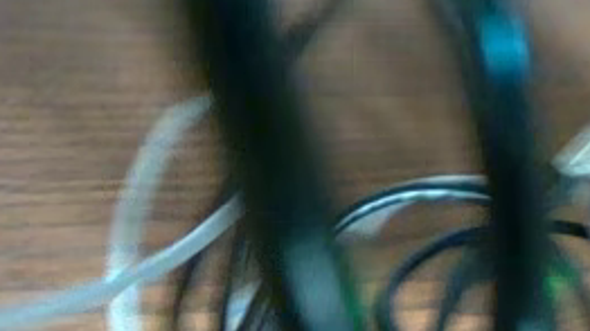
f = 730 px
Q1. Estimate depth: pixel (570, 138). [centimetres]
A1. I'd estimate 43.2 cm.

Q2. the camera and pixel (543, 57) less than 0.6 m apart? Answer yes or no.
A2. yes

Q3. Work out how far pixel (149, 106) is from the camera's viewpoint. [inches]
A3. I'd estimate 13.7 in.

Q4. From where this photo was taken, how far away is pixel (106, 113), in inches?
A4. Maybe 13.4 in.

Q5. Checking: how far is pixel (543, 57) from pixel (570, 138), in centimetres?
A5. 5.3 cm or so.

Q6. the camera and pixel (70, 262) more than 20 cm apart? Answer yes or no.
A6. yes

